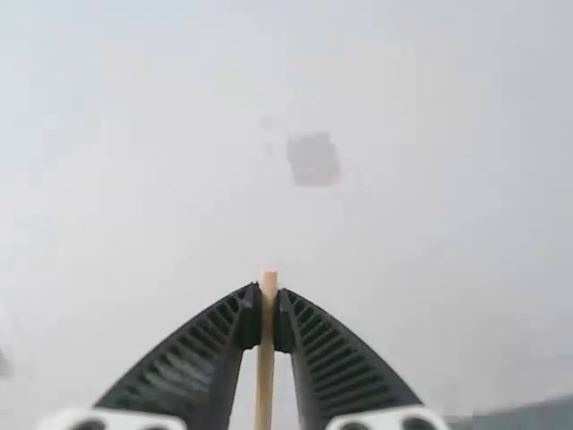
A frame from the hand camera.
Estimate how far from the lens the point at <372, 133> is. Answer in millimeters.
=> 452
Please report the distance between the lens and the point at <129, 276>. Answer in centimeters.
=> 47.3
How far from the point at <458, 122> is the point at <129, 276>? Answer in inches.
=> 15.9
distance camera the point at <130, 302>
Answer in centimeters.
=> 47.5
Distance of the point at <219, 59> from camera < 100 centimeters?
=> yes
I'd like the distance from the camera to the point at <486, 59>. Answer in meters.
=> 0.413
